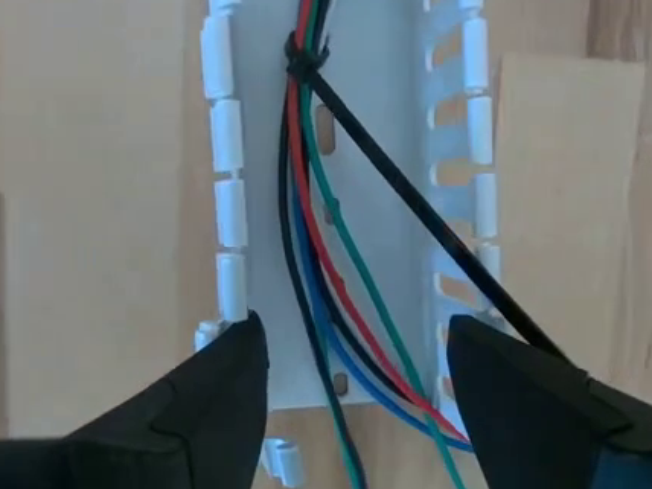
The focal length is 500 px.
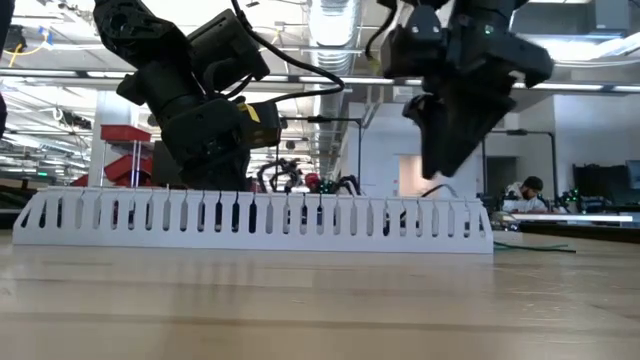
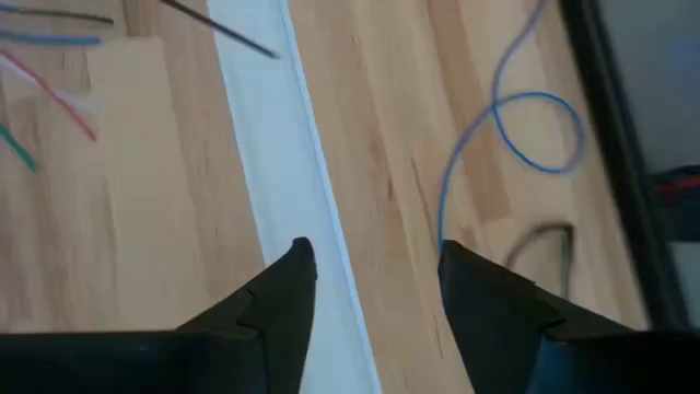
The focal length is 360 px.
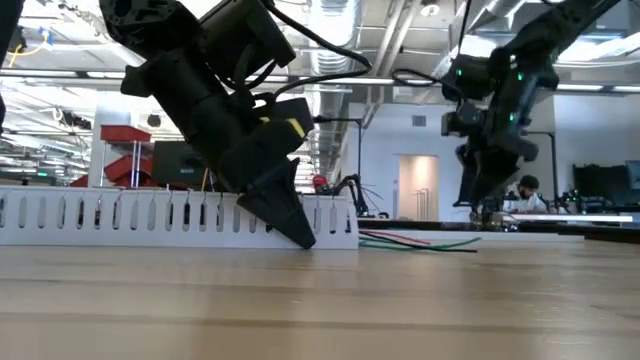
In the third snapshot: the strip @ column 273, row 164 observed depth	228 mm
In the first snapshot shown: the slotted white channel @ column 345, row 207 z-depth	140 mm
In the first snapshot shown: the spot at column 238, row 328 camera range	93 mm
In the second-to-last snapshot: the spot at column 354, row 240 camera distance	235 mm
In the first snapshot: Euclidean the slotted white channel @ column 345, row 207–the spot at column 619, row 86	88 mm
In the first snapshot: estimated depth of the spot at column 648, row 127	148 mm
